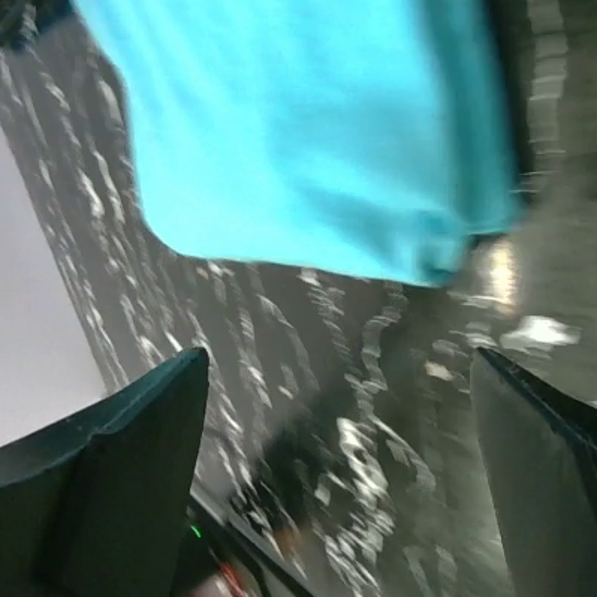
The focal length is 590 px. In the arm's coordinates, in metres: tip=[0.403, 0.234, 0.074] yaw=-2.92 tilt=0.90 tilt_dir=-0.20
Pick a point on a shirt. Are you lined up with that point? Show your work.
Shirt: pixel (294, 86)
Where the gripper would land if it went straight down: (492, 277)
Offset right in the image ≈ -0.055 m
Offset up in the image ≈ 0.055 m
Image right, in the arm's axes = (cos(yaw), sin(yaw)) = (cos(-2.92), sin(-2.92)) = (-0.976, -0.220)
Image up, in the arm's axes = (-sin(yaw), cos(yaw)) = (0.220, -0.976)
Move = offset right * image right + offset up * image up = -0.055 * (-0.976, -0.220) + 0.055 * (0.220, -0.976) = (0.066, -0.042) m
Target = tip + move = (0.403, 0.234) + (0.066, -0.042) = (0.469, 0.192) m
Length of the move = sqrt(0.066^2 + (-0.042)^2) = 0.078 m
Lined up (within 0.02 m)? 0.078 >= 0.02, so no
